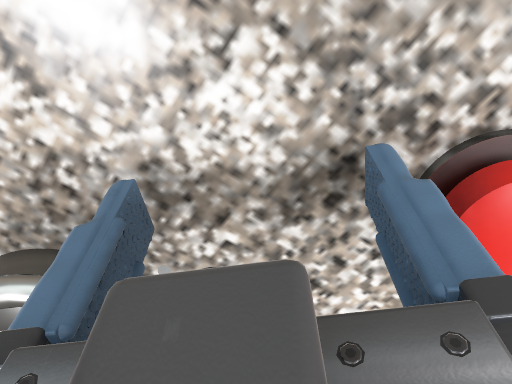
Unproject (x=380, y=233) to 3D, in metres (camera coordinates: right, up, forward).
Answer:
(0.046, -0.015, 0.136)

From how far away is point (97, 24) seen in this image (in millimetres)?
133

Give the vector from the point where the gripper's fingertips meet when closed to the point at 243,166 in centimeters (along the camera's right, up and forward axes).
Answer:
(-0.4, 1.1, 0.8)

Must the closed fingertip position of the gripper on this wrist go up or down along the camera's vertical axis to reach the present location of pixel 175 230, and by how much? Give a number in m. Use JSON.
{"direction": "down", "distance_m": 0.020}

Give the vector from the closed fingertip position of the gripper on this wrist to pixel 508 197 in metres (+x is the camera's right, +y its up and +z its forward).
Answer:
(0.099, -0.003, -0.017)

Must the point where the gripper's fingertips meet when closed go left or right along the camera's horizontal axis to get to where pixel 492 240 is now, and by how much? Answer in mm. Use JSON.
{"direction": "right", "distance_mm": 99}

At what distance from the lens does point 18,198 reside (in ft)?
0.574

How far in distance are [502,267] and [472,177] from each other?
43 mm

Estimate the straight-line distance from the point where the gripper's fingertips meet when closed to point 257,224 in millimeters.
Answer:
31

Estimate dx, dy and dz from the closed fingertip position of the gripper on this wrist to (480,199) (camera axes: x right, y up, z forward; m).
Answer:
(0.090, -0.004, -0.013)

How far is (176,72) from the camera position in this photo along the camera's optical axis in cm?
14.3

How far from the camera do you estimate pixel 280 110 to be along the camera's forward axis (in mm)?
151

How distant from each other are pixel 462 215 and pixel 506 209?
0.015 m

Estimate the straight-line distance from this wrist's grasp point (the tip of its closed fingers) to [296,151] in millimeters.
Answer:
26

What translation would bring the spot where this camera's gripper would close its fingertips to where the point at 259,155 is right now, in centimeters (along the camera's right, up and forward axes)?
(0.3, 1.5, 0.5)

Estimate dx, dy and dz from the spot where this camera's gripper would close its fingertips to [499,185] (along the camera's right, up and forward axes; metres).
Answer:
(0.096, 0.002, -0.015)

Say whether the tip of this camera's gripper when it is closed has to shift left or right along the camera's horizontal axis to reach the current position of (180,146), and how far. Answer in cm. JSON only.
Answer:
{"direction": "left", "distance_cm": 3.1}

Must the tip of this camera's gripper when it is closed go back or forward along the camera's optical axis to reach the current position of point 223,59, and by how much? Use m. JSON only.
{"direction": "back", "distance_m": 0.018}

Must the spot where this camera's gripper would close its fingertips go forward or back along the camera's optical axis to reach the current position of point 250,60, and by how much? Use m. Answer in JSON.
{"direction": "back", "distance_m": 0.018}
